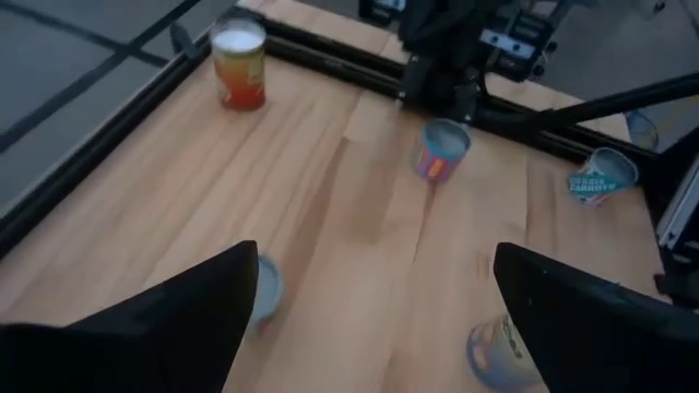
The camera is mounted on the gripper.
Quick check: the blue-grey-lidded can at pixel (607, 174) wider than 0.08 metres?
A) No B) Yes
A
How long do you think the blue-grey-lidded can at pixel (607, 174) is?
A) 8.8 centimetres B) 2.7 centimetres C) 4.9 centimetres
A
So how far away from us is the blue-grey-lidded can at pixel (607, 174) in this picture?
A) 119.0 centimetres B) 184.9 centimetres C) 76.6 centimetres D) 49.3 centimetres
D
